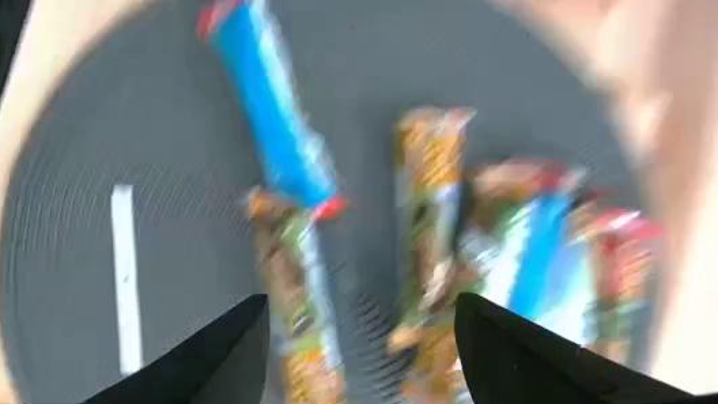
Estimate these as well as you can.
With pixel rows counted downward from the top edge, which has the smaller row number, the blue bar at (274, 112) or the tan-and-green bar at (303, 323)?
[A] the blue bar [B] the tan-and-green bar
A
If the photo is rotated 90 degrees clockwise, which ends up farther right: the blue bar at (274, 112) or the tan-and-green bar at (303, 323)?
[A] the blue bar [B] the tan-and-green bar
A
